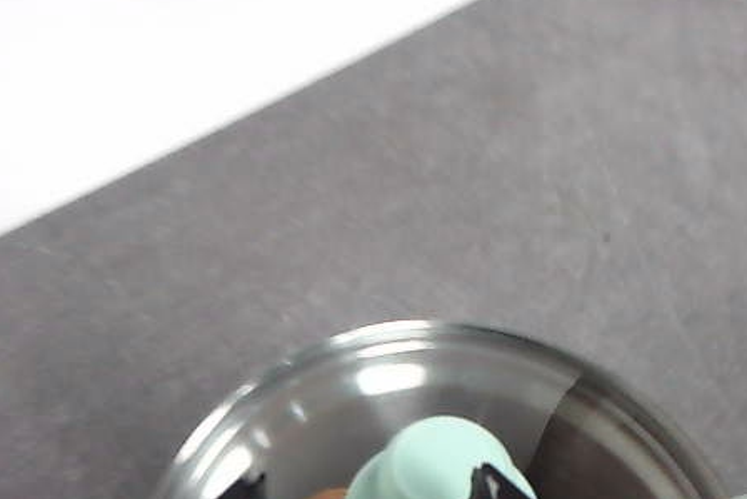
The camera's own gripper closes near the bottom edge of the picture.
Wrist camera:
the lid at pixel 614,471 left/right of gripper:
right
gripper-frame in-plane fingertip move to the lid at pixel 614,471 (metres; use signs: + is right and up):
(0.071, -0.051)
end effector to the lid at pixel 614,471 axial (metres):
0.086
